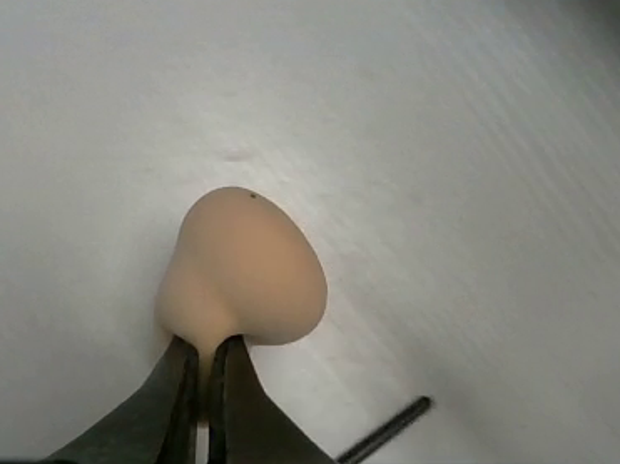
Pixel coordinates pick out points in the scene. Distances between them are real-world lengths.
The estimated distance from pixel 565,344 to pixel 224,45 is 138 millimetres.
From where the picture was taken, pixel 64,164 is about 189 millimetres away.
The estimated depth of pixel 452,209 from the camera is 206 millimetres.
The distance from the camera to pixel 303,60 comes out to 206 millimetres.
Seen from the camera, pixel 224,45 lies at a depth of 202 millimetres.
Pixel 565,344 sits 206 millimetres from the camera.
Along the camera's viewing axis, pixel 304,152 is 202 millimetres out.
